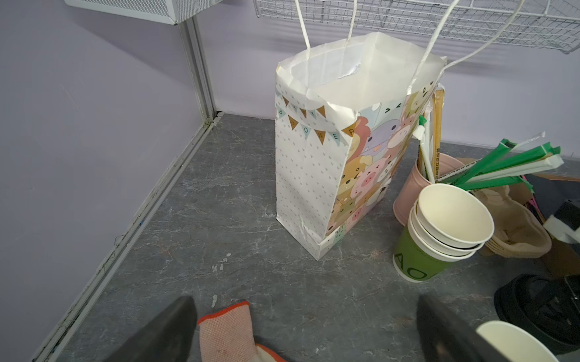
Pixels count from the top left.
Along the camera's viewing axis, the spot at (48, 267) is 0.340 m out.
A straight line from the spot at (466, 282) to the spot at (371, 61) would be 0.380 m long.
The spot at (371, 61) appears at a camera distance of 0.365 m.
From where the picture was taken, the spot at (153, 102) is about 0.498 m away.
